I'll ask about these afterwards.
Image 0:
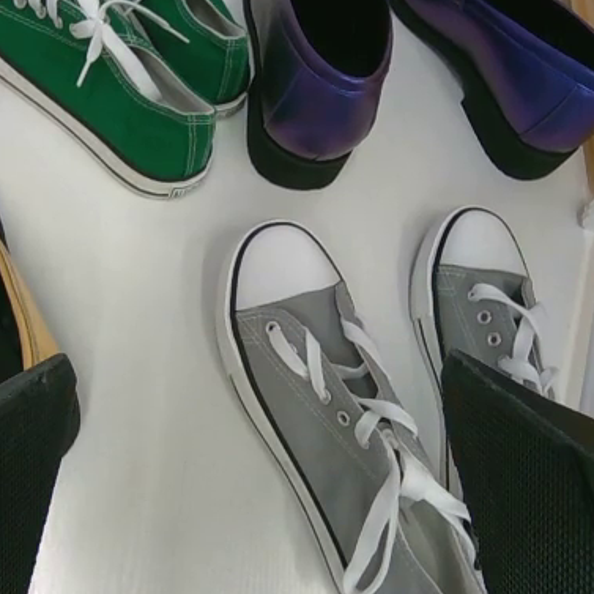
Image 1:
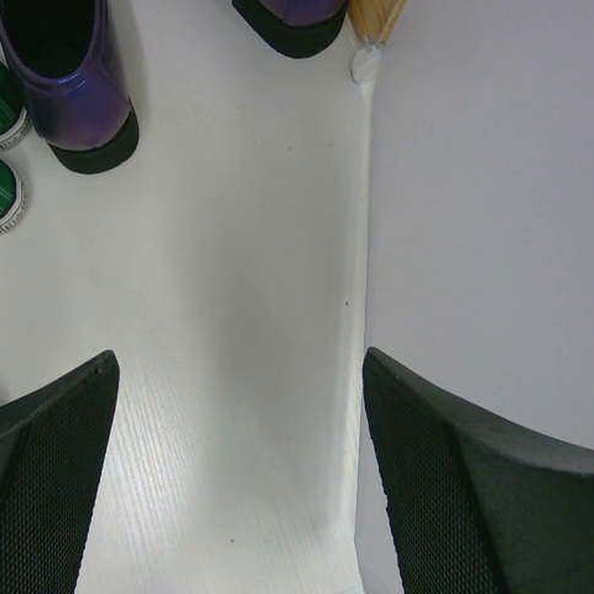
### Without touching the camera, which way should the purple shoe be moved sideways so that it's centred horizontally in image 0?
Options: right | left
left

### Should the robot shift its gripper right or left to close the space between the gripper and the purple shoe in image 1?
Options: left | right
left

